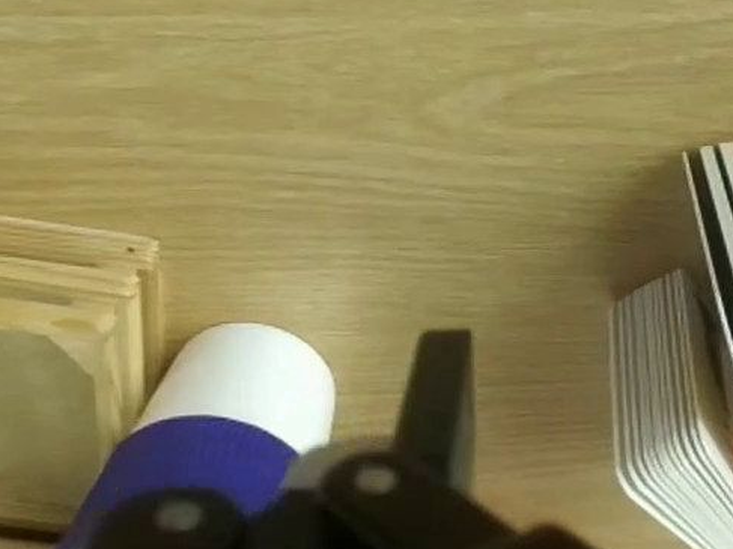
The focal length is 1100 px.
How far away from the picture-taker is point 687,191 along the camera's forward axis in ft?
1.295

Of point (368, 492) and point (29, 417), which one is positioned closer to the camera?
point (368, 492)

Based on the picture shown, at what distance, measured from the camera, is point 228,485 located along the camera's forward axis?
0.381 m

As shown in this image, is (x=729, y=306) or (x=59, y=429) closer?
(x=729, y=306)

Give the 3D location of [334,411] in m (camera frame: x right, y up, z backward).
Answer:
(-0.012, -0.059, -0.486)

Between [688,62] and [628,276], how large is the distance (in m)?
0.093

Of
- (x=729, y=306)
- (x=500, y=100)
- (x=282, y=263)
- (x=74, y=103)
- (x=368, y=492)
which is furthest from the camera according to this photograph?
(x=282, y=263)

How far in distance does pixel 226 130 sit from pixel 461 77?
3.46 inches

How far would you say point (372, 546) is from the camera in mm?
107

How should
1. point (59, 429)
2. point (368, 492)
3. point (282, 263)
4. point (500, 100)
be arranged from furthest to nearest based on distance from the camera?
point (59, 429), point (282, 263), point (500, 100), point (368, 492)

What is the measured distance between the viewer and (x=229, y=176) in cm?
42.4

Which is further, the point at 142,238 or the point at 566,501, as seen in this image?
the point at 566,501

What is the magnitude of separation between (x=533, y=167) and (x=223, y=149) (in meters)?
0.113

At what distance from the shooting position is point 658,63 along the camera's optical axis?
36.9 cm

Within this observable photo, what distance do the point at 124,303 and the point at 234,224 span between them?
5.0 cm

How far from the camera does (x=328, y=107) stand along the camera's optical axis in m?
0.401

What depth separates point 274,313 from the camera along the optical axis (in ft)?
1.503

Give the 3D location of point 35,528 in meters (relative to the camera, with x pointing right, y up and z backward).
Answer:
(-0.132, -0.104, -0.491)

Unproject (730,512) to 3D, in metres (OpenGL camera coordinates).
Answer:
(0.121, -0.080, -0.357)

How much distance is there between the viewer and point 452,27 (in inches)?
14.75

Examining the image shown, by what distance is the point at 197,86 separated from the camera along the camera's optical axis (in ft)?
1.326

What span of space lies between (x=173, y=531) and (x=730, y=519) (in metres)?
0.290

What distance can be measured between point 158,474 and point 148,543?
28.0 centimetres
